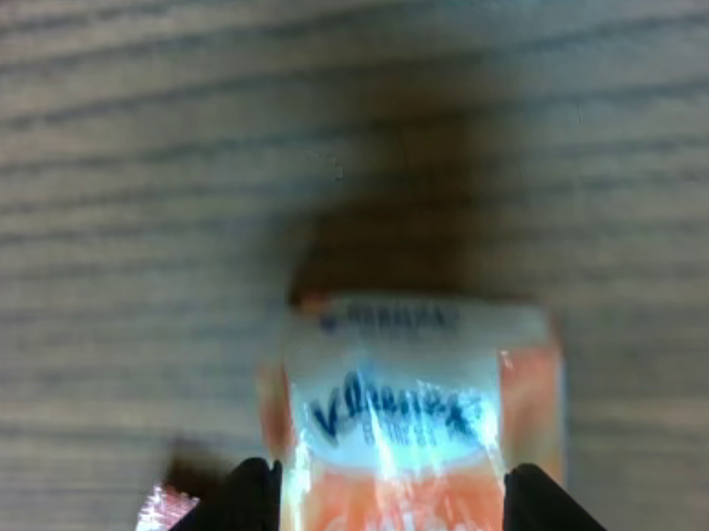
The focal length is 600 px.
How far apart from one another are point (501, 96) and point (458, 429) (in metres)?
0.060

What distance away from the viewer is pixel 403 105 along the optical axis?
0.357 feet

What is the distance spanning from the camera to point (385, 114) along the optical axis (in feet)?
0.360

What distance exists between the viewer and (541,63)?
0.104m

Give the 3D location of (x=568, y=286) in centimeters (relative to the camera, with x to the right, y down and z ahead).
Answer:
(4.3, 0.4, 11.5)

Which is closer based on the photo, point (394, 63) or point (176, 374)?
point (394, 63)

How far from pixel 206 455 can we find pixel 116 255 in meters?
0.048

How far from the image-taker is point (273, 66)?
110mm

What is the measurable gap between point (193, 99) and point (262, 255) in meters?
0.032

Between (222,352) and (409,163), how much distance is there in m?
0.055

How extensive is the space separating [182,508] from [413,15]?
0.113 meters

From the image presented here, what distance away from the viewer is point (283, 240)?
0.389 feet

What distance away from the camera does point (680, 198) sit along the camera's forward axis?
0.355ft

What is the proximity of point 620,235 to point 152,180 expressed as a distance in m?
0.091

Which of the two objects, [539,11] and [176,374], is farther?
[176,374]

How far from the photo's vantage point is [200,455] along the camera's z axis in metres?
0.135

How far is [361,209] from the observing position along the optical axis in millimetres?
115

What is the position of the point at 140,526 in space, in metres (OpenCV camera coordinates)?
(-0.048, 0.058, 0.135)

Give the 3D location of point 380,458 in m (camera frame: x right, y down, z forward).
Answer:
(0.004, 0.033, 0.101)

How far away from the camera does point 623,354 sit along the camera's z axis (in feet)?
0.388
